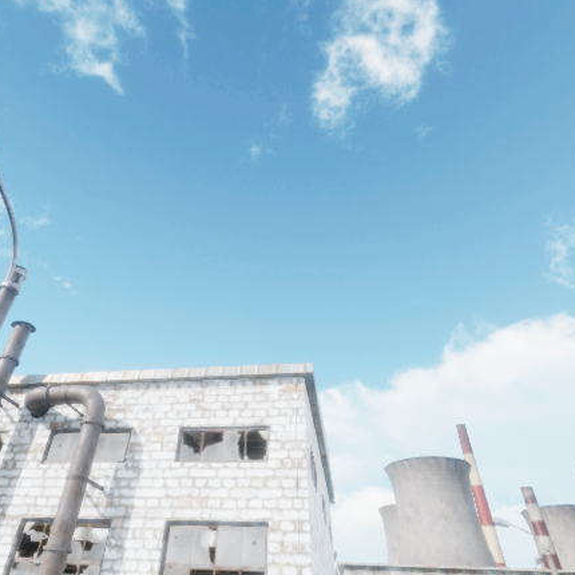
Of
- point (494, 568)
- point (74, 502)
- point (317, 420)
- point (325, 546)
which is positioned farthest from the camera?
point (494, 568)

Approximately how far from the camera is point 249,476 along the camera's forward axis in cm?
1269

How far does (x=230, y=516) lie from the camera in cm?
1213

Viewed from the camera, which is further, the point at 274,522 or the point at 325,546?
the point at 325,546

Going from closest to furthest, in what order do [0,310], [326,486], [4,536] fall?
[0,310] < [4,536] < [326,486]

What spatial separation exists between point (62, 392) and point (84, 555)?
2044cm

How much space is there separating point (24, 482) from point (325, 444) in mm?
12579

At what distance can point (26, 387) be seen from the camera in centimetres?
1516

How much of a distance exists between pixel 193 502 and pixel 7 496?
5.98 meters

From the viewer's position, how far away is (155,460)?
13.2m

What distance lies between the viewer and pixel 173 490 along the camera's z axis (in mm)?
12660

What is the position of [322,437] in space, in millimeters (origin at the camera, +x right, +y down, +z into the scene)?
(1375, 6420, 19076)

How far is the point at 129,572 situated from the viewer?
11.6m

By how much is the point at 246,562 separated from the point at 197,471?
17522mm

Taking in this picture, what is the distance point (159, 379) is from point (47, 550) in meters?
5.37

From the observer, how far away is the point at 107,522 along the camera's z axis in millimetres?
12453

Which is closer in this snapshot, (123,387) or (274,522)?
(274,522)

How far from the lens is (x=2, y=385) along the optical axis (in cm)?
1407

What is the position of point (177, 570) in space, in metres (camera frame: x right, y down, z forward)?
(-6.85, 17.04, 26.69)

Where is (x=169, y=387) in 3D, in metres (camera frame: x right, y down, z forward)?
(-4.12, 3.41, 14.59)

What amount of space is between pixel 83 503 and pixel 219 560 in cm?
1741

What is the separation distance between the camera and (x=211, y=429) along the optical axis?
44.9ft

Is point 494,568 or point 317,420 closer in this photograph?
point 317,420
